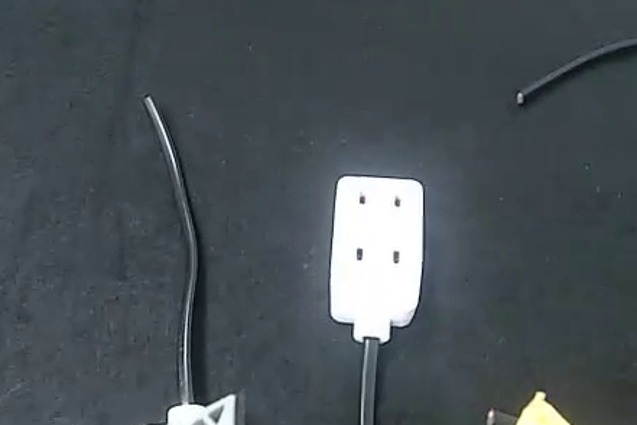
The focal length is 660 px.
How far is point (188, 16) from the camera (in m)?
0.28
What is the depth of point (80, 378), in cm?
21.1
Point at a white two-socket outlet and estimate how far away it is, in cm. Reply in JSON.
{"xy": [376, 246], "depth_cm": 21.0}
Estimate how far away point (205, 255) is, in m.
0.23
